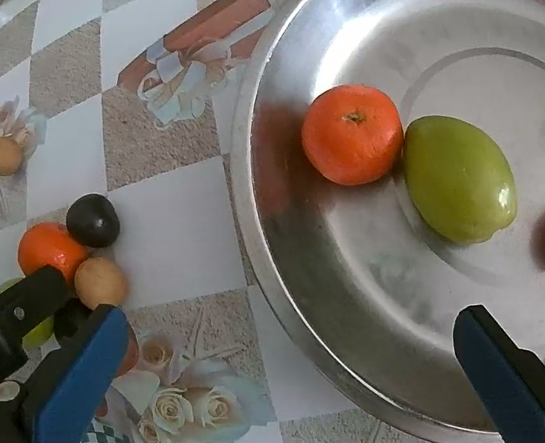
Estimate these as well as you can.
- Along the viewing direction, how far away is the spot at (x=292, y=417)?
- approximately 0.149 metres
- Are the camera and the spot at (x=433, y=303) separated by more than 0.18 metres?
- no
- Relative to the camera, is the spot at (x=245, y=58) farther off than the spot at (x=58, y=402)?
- yes
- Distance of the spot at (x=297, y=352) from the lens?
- approximately 0.154 metres
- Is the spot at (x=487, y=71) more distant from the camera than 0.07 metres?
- yes
